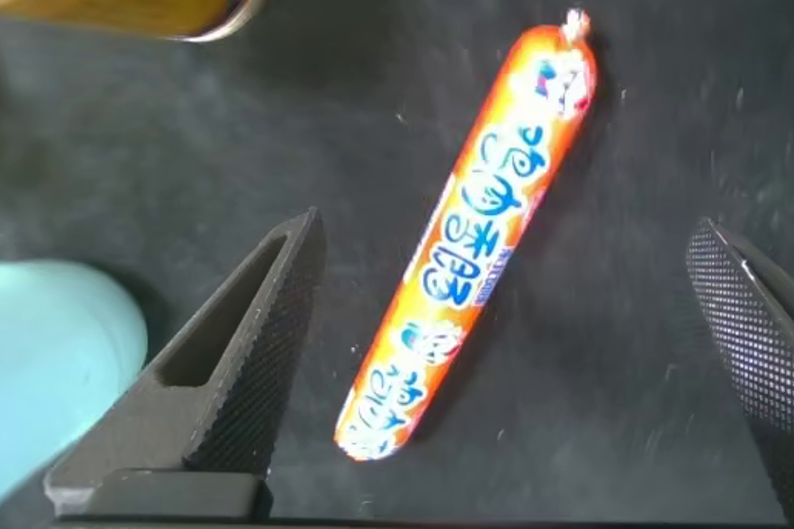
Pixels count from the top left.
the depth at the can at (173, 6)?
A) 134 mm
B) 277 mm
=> A
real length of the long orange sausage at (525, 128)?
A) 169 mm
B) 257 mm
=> A
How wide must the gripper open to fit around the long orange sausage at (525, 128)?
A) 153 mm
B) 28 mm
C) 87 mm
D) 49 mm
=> B
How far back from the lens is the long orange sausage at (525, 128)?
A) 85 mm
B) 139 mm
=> B
